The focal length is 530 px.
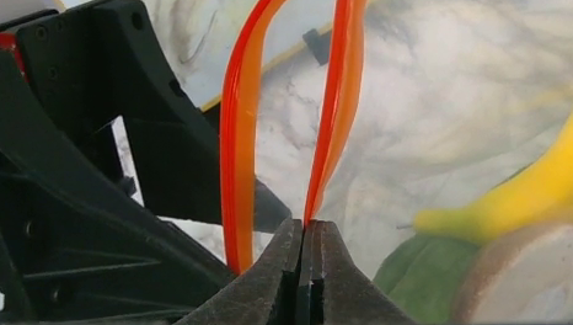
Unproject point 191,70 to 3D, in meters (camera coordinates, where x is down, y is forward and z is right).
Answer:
(-0.089, 0.526, -0.091)

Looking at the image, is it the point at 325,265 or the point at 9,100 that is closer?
the point at 325,265

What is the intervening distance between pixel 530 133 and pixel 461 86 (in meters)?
0.07

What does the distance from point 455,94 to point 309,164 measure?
13.9cm

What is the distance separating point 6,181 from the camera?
0.18 m

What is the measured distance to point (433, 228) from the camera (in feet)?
0.88

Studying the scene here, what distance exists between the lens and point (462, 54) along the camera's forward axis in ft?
1.32

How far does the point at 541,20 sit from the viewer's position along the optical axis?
0.37m

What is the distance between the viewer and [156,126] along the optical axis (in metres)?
0.23

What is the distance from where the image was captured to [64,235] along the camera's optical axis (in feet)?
0.63

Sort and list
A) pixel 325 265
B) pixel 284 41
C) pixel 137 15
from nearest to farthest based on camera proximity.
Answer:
pixel 325 265
pixel 137 15
pixel 284 41

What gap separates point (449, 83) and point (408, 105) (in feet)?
0.12

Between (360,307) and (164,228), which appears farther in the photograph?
(164,228)

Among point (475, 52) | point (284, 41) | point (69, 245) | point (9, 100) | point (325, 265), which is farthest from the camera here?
point (284, 41)

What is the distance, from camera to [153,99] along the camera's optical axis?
0.741 ft

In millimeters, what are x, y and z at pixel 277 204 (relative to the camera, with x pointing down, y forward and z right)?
(18, 231, -3)

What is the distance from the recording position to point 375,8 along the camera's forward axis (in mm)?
459

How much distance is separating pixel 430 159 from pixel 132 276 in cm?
26.4

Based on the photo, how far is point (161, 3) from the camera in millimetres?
506

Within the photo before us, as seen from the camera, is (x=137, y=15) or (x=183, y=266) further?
(x=137, y=15)

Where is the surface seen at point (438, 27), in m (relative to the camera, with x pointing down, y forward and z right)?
(-0.108, 0.420, 0.122)

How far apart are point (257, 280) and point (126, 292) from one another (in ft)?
0.37

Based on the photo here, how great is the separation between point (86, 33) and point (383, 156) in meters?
0.26
